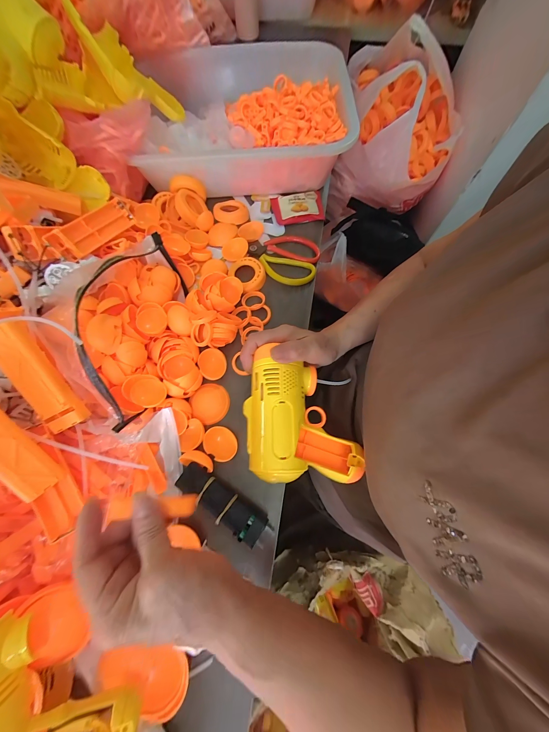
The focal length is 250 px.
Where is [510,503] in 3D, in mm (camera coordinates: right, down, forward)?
(124, 72, 129)

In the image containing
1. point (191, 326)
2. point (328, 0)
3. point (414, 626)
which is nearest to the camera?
point (191, 326)

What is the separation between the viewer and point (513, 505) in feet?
0.418

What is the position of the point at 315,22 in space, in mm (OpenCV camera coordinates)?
(105, -880, 627)

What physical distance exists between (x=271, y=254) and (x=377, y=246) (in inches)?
15.20

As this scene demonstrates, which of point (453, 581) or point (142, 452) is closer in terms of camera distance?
point (453, 581)

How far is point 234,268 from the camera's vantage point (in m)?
0.387

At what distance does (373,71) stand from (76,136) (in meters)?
0.690

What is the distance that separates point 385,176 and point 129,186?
1.734 ft

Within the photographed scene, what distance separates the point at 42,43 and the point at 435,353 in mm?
574

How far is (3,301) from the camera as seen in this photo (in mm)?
253

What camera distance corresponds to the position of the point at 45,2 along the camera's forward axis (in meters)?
0.343

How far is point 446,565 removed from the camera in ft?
0.501

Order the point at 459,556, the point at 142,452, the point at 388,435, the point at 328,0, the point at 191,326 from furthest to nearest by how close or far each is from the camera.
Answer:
the point at 328,0 → the point at 191,326 → the point at 142,452 → the point at 388,435 → the point at 459,556

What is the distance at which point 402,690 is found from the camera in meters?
0.184

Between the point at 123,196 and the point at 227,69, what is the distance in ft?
1.117

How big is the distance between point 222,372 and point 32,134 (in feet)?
1.198

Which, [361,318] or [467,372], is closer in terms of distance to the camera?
[467,372]

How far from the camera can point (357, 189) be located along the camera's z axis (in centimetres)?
63.6

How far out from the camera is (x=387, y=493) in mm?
188

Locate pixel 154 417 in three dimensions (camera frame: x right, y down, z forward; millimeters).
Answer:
(-140, 60, 287)

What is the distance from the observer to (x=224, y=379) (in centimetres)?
33.6

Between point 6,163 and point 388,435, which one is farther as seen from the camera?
point 6,163
